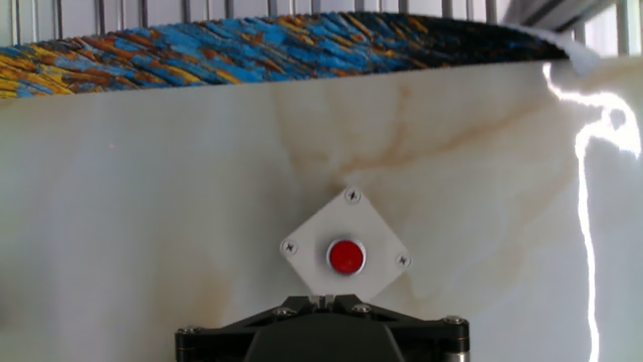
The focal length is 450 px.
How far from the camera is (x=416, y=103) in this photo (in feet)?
1.35

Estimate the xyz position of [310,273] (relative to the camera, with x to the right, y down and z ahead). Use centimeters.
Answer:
(-1.1, 6.3, 33.4)

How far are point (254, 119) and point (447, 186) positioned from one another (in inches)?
7.35

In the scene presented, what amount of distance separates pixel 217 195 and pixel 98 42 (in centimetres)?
18.0

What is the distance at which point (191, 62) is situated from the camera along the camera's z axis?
1.378 feet

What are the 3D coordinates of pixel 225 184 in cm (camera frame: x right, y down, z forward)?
(-9.3, -0.3, 42.1)

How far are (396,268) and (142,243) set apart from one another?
0.24 m

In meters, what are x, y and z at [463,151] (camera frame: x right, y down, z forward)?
(0.124, -0.033, 0.409)

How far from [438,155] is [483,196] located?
5.5cm

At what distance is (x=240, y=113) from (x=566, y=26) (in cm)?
30.1

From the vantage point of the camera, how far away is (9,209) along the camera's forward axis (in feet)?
1.41

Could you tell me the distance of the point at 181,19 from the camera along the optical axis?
423mm

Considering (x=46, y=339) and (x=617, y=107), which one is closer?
(x=617, y=107)

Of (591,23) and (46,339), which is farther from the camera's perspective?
(46,339)

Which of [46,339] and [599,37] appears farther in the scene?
[46,339]

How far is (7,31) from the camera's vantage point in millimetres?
429

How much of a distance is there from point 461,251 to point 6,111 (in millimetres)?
445

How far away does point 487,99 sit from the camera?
40.7cm

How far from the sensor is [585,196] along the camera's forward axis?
15.91 inches

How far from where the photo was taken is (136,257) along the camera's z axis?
42.5cm

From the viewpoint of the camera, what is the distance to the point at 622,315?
405 millimetres
